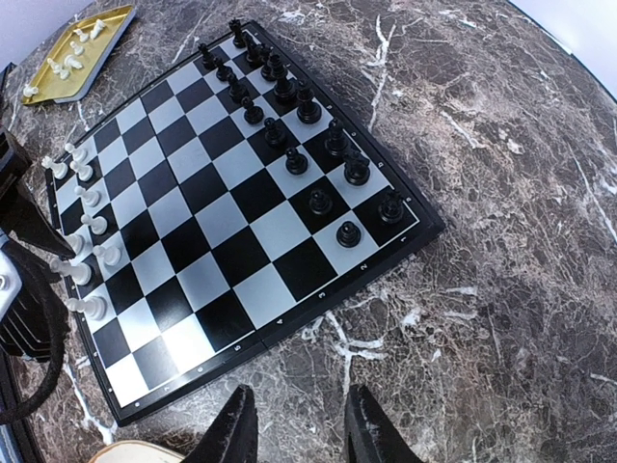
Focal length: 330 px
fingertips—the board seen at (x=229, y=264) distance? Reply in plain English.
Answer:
Estimated at 13.9 centimeters.
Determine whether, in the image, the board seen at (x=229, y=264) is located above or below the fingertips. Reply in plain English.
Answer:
In the image, the board seen at (x=229, y=264) is above the fingertips.
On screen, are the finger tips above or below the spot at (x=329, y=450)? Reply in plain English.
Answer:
In the photo, the finger tips are above the spot at (x=329, y=450).
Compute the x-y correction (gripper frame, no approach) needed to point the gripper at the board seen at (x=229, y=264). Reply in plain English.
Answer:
Move the gripper 4.8 centimeters left and 2.8 centimeters down.
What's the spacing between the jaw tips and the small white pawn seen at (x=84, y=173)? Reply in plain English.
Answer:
28.7 centimeters.
